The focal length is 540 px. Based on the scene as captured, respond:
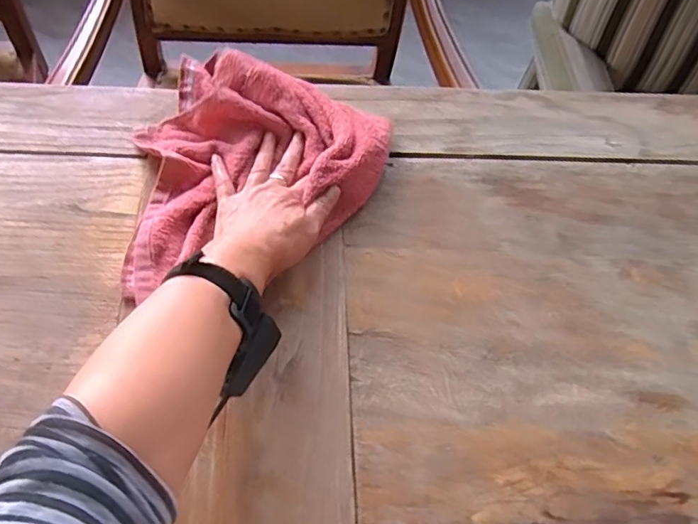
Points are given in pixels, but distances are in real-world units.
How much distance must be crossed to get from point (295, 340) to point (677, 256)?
41.1 cm

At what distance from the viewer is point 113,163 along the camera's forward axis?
1.890ft

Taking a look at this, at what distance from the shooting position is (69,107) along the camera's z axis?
61.1cm

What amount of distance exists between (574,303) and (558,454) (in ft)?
0.49

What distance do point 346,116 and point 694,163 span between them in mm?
409

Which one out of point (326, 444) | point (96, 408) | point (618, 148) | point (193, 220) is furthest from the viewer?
point (618, 148)

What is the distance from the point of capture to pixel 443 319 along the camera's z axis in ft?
1.74

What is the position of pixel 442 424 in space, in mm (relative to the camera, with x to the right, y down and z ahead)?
(77, 140, 482)

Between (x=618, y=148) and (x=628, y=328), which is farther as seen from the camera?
(x=618, y=148)

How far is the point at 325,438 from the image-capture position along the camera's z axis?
45.8 centimetres

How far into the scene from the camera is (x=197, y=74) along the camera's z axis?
2.005 ft

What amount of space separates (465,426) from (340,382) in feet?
0.37

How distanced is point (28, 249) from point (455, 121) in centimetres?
49.8

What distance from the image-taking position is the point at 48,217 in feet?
1.74

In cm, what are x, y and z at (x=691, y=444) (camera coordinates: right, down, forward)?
(29.0, 15.6, 51.4)

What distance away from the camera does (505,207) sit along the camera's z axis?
1.984 ft

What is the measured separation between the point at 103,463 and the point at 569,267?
48.3 cm

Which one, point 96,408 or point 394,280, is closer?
point 96,408

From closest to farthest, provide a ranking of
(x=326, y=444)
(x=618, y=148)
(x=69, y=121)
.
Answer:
(x=326, y=444)
(x=69, y=121)
(x=618, y=148)

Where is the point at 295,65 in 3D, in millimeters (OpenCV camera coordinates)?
(-130, -469, 1284)

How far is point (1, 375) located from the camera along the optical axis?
1.461ft

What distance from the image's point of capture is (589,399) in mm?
519

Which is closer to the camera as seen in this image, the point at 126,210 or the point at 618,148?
the point at 126,210
